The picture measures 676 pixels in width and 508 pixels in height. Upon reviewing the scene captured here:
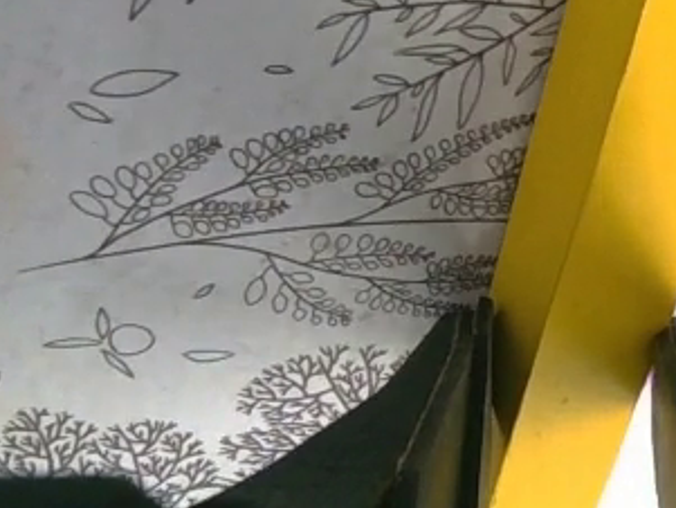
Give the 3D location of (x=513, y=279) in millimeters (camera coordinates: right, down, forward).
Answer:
(25, 4, 137)

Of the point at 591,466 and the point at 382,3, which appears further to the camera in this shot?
the point at 591,466

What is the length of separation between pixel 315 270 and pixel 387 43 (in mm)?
36

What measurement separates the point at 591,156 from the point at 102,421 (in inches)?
3.22

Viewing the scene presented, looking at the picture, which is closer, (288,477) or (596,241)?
(288,477)

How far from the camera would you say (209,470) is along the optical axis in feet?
0.536

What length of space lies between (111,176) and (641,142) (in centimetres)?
6.5

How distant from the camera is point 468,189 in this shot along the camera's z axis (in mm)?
137

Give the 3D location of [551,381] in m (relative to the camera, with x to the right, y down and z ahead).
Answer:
(0.030, 0.018, 0.135)

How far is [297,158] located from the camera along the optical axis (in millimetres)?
130

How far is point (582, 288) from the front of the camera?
0.126 metres

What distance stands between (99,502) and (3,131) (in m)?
0.092

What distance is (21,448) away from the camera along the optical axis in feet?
0.505

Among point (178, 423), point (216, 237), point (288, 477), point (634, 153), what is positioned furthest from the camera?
point (178, 423)

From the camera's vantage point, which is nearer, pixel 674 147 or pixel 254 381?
pixel 674 147

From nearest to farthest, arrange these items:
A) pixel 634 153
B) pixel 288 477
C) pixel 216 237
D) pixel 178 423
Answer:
1. pixel 288 477
2. pixel 634 153
3. pixel 216 237
4. pixel 178 423

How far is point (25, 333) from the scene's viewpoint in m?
0.141

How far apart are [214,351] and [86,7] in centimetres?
5.4

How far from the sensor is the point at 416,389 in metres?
0.109

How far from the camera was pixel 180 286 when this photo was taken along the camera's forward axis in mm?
140

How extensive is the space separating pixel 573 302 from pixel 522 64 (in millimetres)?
33

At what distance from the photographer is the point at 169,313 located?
0.143 m

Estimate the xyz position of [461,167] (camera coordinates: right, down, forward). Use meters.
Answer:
(0.017, -0.012, 0.134)
